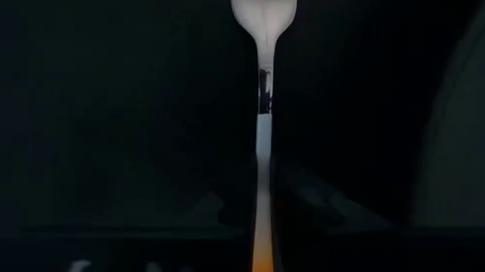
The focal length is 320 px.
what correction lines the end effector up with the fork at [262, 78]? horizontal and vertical Left by 0.2cm, up by 3.1cm
